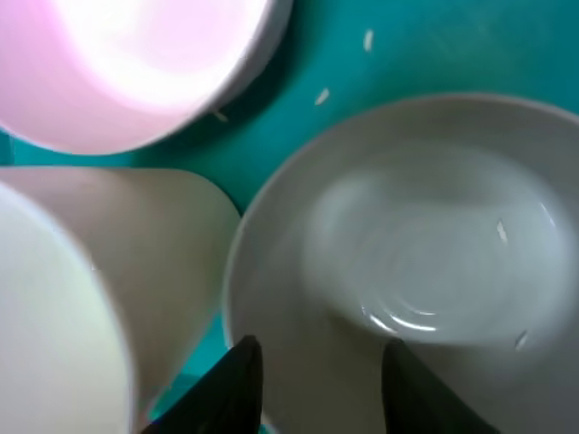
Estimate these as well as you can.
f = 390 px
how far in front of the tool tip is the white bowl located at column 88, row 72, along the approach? 3.3 inches
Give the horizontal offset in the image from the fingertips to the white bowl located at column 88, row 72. left by 3.5 inches
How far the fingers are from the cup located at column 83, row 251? 2.2 inches
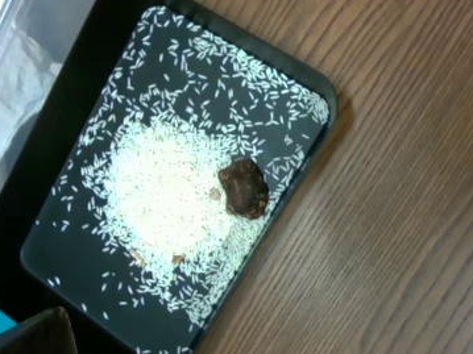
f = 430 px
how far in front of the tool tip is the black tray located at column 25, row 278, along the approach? 8.5 inches
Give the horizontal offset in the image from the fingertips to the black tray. left by 8.3 inches
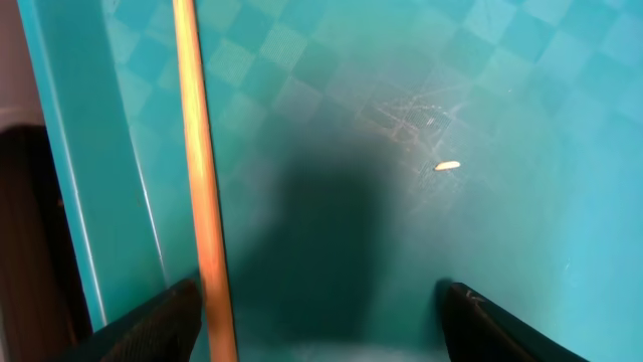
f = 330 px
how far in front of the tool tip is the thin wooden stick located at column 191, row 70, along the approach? 1.5 inches
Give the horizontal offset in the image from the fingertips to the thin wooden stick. left by 1.6 inches
